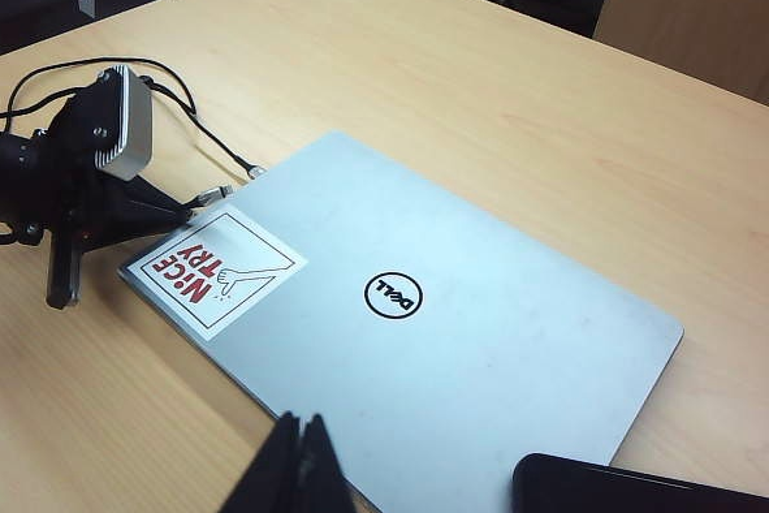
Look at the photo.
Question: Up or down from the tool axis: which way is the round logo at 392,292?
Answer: down

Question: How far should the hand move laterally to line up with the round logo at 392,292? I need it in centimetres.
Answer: 2.6 cm right

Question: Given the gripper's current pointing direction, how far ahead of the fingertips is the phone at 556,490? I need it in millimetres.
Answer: 126 mm

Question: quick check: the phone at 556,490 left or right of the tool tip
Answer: right

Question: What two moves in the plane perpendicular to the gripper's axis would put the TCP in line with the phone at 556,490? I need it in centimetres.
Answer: 10.7 cm right / 20.2 cm down

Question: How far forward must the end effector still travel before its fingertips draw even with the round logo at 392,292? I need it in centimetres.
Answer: 25.7 cm

